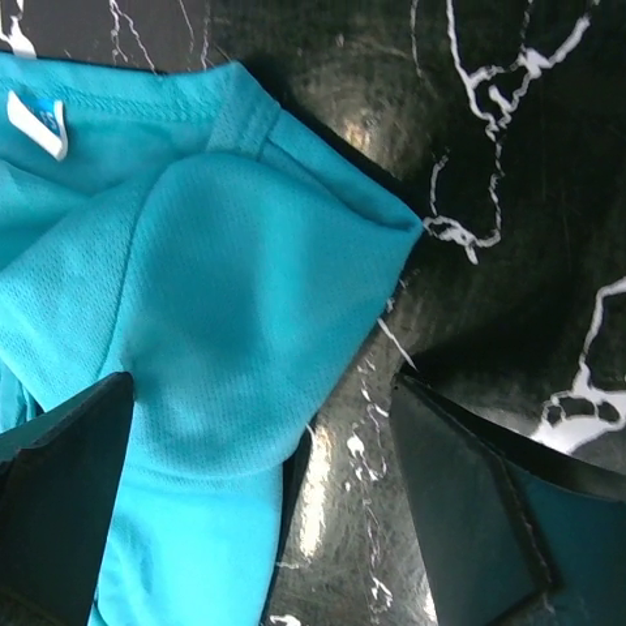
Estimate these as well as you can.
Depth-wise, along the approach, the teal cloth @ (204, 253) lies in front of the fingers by 2 centimeters.
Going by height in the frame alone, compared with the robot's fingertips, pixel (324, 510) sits lower.
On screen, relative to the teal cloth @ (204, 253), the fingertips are lower.
